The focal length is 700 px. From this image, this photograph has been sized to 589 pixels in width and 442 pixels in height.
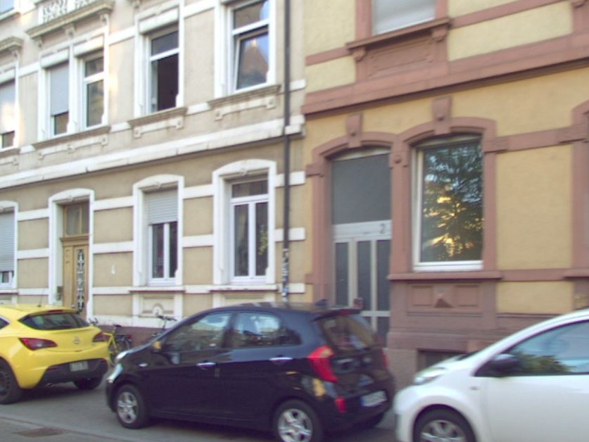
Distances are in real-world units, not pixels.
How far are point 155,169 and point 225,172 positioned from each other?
6.63 feet

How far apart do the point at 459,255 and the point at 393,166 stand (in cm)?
256

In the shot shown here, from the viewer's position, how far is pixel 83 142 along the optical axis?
16179 mm

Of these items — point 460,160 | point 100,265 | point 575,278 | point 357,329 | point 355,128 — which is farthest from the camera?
point 100,265

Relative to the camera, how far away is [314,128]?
40.9 ft

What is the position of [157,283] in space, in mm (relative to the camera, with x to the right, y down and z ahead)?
(-2950, 1301, 14788)

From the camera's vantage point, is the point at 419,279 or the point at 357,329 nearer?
the point at 357,329

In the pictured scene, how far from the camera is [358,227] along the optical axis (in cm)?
1202

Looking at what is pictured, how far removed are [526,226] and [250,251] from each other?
5.18 meters

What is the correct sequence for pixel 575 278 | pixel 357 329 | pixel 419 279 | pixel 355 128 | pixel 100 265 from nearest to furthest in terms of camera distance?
pixel 357 329
pixel 575 278
pixel 419 279
pixel 355 128
pixel 100 265

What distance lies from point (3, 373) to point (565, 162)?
27.9 ft

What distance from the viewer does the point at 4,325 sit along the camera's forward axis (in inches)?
403

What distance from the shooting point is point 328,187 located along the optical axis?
1234 cm

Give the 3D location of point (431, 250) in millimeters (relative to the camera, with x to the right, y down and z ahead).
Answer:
(2265, 498, 12041)

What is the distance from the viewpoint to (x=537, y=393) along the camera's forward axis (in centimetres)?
575

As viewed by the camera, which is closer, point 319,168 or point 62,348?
point 62,348

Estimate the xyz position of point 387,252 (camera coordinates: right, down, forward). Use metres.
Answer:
(1.50, 0.51, 11.66)

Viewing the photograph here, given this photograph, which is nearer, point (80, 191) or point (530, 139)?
point (530, 139)

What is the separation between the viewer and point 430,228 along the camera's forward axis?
12.1 meters

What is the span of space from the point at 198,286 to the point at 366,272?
11.8 feet

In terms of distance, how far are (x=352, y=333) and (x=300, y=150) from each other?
17.6 ft

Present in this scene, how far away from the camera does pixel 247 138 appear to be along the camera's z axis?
13067mm

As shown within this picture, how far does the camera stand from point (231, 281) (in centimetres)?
1357
